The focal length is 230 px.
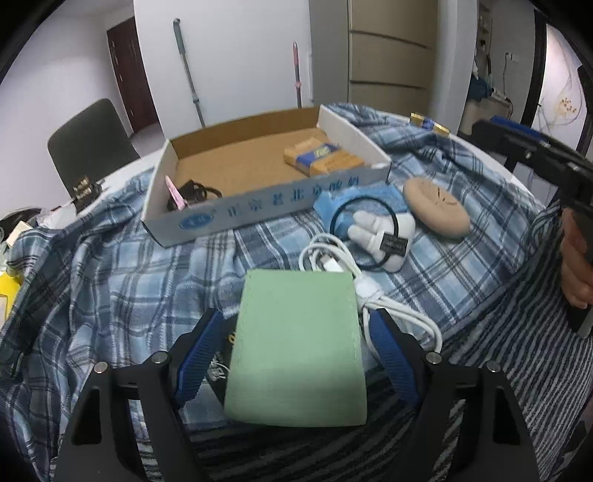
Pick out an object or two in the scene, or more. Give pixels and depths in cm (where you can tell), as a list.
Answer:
- cardboard box [259,211]: 19.8 cm
- white charger [382,234]: 16.1 cm
- bundled white cable [371,289]
- green cloth [298,345]: 11.2 cm
- pink clip [174,189]: 20.9 cm
- plaid shirt [111,274]: 17.3 cm

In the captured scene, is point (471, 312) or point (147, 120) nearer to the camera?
point (471, 312)

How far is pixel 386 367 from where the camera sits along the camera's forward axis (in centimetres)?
8.3

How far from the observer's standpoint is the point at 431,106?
1073mm

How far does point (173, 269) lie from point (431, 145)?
1.130ft

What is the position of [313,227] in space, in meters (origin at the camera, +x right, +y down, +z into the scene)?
(0.015, -0.020, 0.198)

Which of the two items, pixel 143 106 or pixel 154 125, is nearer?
pixel 143 106

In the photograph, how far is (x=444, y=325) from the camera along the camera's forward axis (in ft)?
0.445

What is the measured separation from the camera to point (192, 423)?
0.097 m

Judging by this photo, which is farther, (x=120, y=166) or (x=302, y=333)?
(x=120, y=166)

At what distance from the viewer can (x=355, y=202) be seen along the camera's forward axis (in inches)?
7.03

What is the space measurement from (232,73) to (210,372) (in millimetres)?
1390

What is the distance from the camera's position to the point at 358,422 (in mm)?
82

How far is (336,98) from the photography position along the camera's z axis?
0.956m

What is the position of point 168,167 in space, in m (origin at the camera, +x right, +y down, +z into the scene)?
(-0.166, -0.108, 0.247)

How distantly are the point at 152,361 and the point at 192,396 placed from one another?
19mm

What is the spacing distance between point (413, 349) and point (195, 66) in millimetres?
1423

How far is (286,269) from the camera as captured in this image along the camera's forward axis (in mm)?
170
